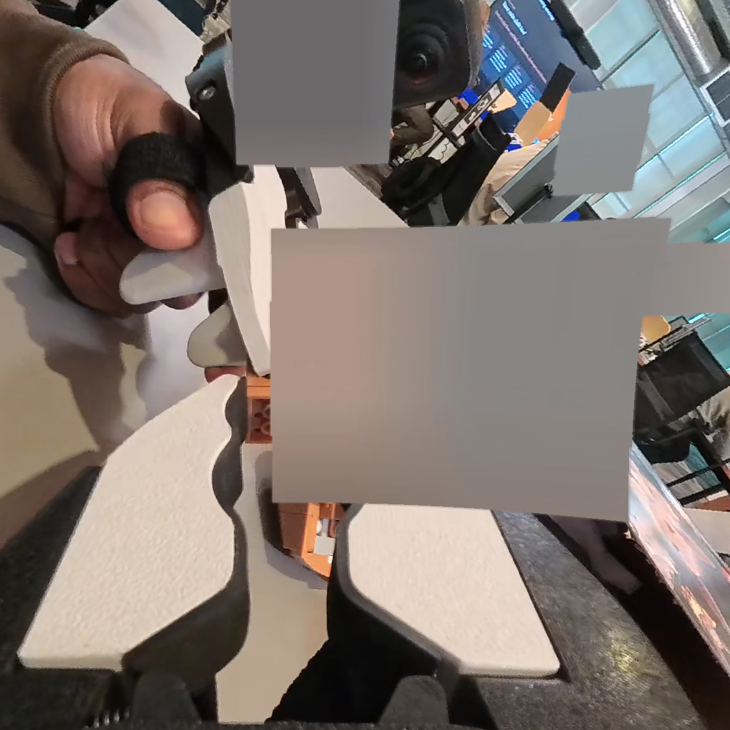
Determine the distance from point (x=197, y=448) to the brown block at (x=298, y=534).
I get 5.2 in.

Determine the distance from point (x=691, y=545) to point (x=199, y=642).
I get 22.6 in.

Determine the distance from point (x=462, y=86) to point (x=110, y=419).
I get 7.9 in.

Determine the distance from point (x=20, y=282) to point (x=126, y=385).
I get 2.5 in.

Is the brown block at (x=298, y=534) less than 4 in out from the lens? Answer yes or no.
No

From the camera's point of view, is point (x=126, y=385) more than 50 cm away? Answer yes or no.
No

